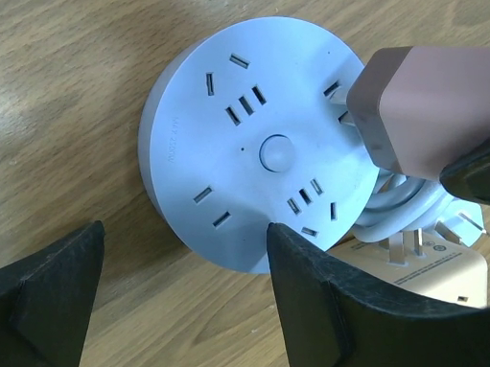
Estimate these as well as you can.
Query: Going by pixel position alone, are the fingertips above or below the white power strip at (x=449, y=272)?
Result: The fingertips appear above the white power strip at (x=449, y=272) in the 2D image.
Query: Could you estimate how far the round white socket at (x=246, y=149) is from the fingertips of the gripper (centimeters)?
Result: Close to 4.0 cm.
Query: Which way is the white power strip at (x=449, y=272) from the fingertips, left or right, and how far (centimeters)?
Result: Roughly 11.6 cm right for the white power strip at (x=449, y=272).
